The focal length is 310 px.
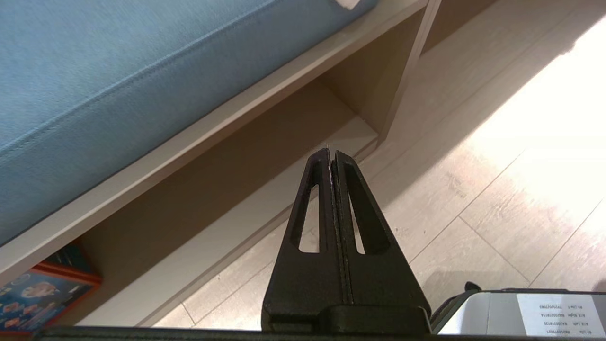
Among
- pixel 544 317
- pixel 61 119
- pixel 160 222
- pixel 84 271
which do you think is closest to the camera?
pixel 61 119

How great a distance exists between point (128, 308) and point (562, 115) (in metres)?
1.14

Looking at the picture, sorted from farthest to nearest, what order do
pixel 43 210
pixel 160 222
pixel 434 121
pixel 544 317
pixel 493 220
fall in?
1. pixel 434 121
2. pixel 493 220
3. pixel 160 222
4. pixel 544 317
5. pixel 43 210

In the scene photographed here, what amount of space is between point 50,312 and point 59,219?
0.40 m

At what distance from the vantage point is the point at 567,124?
2.694 ft

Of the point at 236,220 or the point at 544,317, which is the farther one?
the point at 236,220

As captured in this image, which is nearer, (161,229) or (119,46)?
(119,46)

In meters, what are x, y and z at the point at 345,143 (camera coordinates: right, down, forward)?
(0.098, -0.066, 0.714)

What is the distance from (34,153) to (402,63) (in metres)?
0.51

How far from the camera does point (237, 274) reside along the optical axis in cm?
66.9

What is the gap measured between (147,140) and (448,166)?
704 millimetres

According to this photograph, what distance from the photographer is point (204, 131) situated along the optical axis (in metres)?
0.33

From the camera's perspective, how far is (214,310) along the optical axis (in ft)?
2.10

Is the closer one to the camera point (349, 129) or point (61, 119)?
point (61, 119)

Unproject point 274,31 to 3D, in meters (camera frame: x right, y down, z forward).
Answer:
(-0.028, -0.143, 0.311)

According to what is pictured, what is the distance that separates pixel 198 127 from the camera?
0.33m

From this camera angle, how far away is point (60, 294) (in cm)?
52.8

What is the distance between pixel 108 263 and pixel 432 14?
0.73m

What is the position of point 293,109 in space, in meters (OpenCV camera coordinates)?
(-0.022, -0.153, 0.751)

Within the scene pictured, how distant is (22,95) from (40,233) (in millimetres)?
127

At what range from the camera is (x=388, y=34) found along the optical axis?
518 mm

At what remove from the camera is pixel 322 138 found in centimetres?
72.0

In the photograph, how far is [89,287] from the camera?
57.0 centimetres
